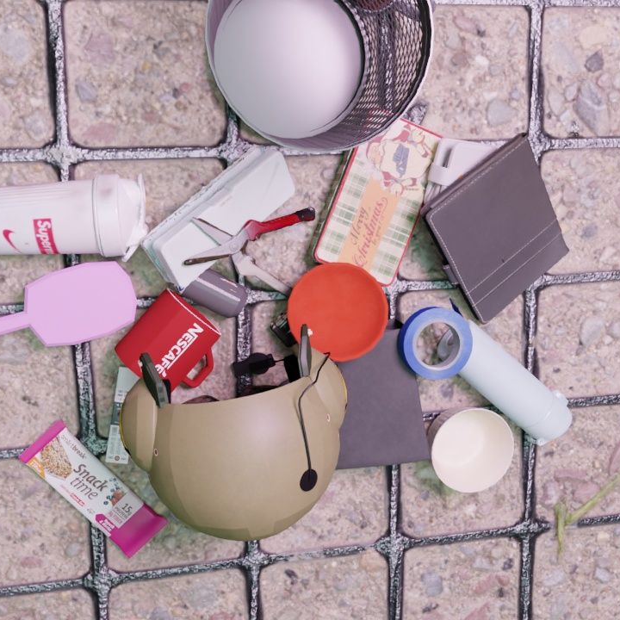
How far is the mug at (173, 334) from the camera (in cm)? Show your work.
Edges: (139, 317), (208, 376)
Actual size parallel to the image plane ≈ 11.0 cm
Size in the image = √((208 − 139)² + (376 − 317)²) = 91 px
Focal length ≈ 790 px
Depth = focal length × actual size / size in the image = 790 × 11.0 / 91 = 95.5 cm
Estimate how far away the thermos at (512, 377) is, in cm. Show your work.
Edges: (446, 332), (562, 434)
Actual size parallel to the image plane ≈ 20.7 cm
Size in the image = √((562 − 446)² + (434 − 332)²) = 154 px
Depth = focal length × actual size / size in the image = 790 × 20.7 / 154 = 106.2 cm
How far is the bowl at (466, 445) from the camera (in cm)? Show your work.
Edges: (429, 449), (514, 449)
Actual size parallel to the image plane ≈ 11.4 cm
Size in the image = 514 − 429 = 85 px
Depth = focal length × actual size / size in the image = 790 × 11.4 / 85 = 106.0 cm
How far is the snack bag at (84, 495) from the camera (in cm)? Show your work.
Edges: (37, 438), (147, 542)
Actual size parallel to the image plane ≈ 19.2 cm
Size in the image = √((147 − 37)² + (542 − 438)²) = 151 px
Depth = focal length × actual size / size in the image = 790 × 19.2 / 151 = 100.5 cm
